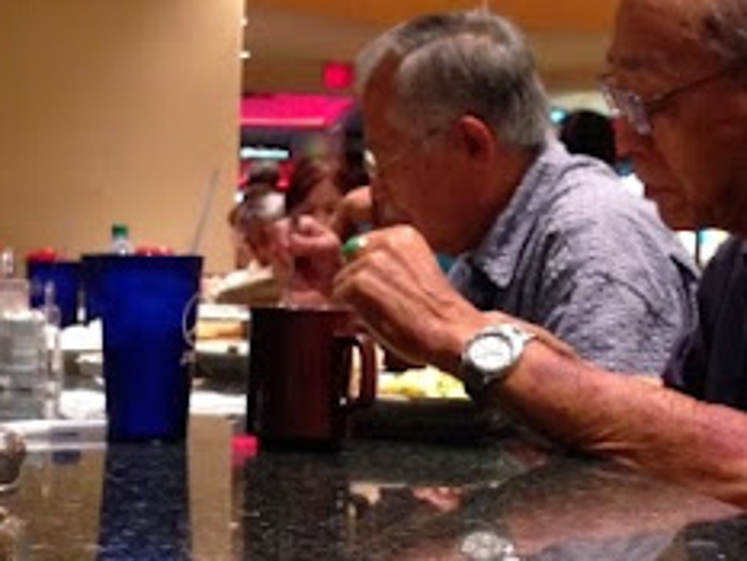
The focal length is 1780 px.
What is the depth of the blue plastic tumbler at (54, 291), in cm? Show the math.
Endpoints: (60, 258), (61, 328)
True span ≈ 13.0 cm
Span in pixels = sqrt((61 - 60)^2 + (328 - 258)^2) = 70 px
Depth = focal length * true span / span in pixels = 1780 * 13.0 / 70 = 330.6 cm
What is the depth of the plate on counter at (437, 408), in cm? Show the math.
Endpoints: (352, 415), (503, 425)
True span ≈ 16.8 cm
Span in pixels = sqrt((503 - 352)^2 + (425 - 415)^2) = 151 px
Depth = focal length * true span / span in pixels = 1780 * 16.8 / 151 = 198.0 cm
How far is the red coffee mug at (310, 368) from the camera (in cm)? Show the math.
Endpoints: (310, 305), (310, 452)
True span ≈ 14.6 cm
Span in pixels = 452 - 305 = 147 px
Depth = focal length * true span / span in pixels = 1780 * 14.6 / 147 = 176.8 cm
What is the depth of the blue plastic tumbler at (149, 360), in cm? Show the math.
Endpoints: (149, 253), (149, 444)
True span ≈ 19.5 cm
Span in pixels = 444 - 253 = 191 px
Depth = focal length * true span / span in pixels = 1780 * 19.5 / 191 = 181.7 cm
